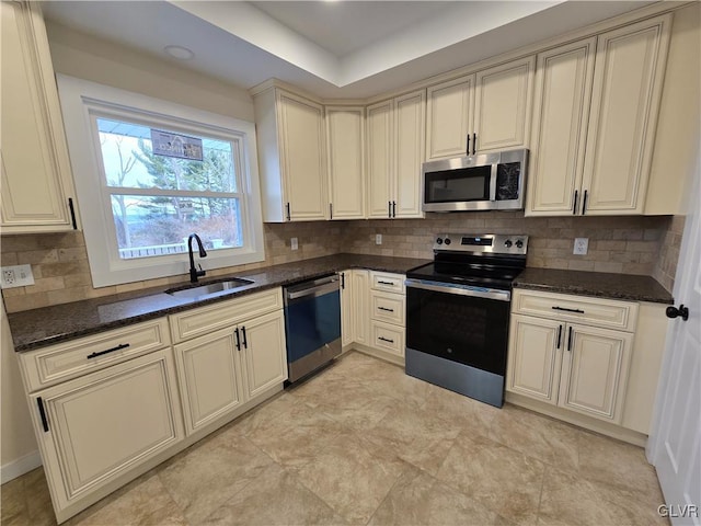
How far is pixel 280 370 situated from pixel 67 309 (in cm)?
133

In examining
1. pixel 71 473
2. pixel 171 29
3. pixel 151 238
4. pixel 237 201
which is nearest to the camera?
pixel 71 473

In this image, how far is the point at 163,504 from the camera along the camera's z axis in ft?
4.73

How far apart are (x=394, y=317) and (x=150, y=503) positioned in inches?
76.1

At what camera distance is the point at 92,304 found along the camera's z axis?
1675mm

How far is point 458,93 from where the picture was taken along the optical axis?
2.24 meters

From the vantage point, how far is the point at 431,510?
4.56 ft

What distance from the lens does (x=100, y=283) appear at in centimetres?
180

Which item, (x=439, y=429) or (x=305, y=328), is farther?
(x=305, y=328)

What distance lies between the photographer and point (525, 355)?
6.46 ft

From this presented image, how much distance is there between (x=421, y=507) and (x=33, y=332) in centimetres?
194

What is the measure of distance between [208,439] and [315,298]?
118 centimetres

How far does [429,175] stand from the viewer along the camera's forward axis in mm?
2441

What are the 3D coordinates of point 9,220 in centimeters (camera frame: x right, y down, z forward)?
(-153, -19, 131)

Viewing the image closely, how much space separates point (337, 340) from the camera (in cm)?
270

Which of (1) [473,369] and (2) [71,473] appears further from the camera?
(1) [473,369]

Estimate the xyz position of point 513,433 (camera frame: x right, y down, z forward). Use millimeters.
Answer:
(1034, 1083, 1852)

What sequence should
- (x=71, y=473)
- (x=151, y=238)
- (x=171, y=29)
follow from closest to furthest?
(x=71, y=473), (x=171, y=29), (x=151, y=238)

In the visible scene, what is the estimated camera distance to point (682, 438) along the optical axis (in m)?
1.25

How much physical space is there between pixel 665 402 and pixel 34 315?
327 centimetres

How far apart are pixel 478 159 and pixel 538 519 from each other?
6.96ft

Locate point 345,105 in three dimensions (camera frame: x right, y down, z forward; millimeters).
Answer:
(-46, -1474, 2732)
